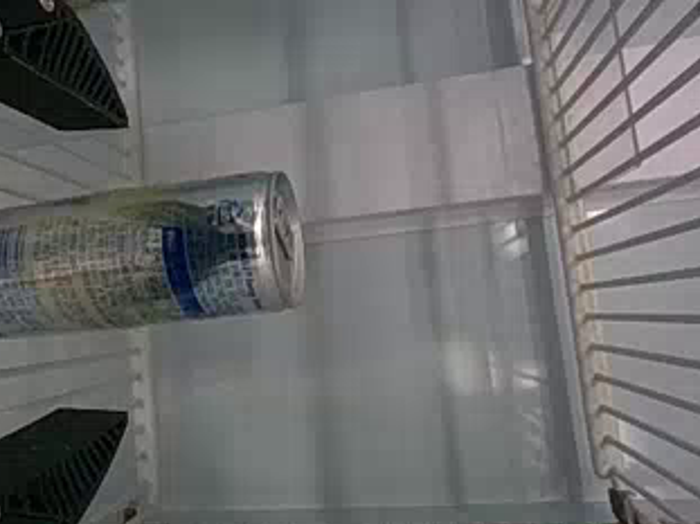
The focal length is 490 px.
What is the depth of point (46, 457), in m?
0.13
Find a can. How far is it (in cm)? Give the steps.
Location: (142, 255)
Opposite edges: (109, 191), (125, 328)
Span in pixels = sqrt((125 - 109)^2 + (328 - 191)^2) = 138 px
Real span: about 5.1 cm
Depth = focal length * real span / span in pixels = 490 * 5.1 / 138 = 18.1 cm
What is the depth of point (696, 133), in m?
0.29
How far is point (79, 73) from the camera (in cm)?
14.8
